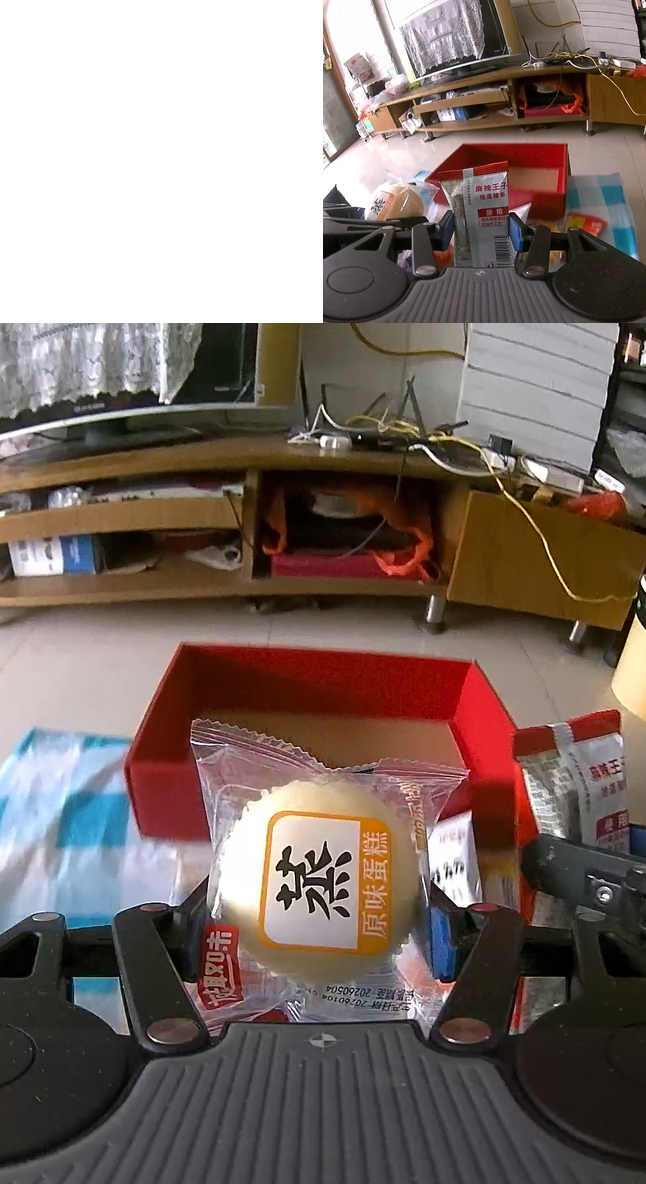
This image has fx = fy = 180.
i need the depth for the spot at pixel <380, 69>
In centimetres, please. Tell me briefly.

Estimated at 155 cm.

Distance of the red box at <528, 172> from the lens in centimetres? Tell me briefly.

I'd say 45 cm.

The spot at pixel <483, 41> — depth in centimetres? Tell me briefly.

Estimated at 94 cm.

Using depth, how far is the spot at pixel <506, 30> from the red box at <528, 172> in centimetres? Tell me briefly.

Around 87 cm.

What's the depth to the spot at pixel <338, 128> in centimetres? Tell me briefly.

That's 218 cm.

